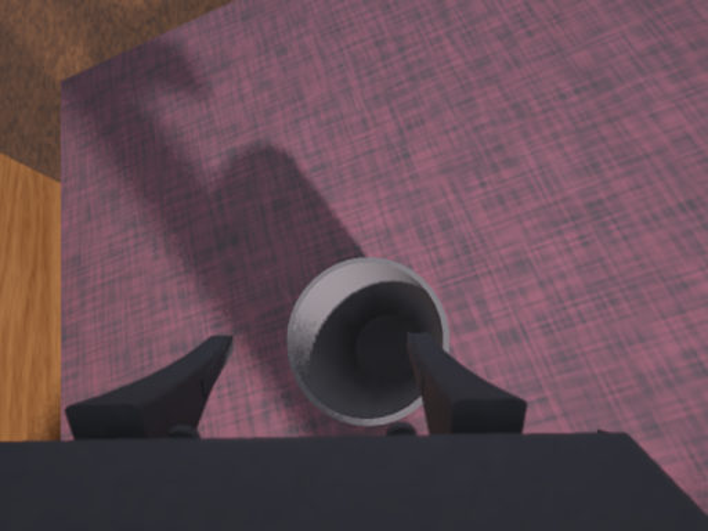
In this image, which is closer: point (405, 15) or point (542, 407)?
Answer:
Point (542, 407)
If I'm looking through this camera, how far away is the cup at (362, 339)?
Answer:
0.292 m
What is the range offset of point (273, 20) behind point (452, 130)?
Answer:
0.094 m
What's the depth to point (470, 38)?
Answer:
0.359 m
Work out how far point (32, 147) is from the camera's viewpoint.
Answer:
1.415 m
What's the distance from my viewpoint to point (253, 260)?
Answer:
0.339 m
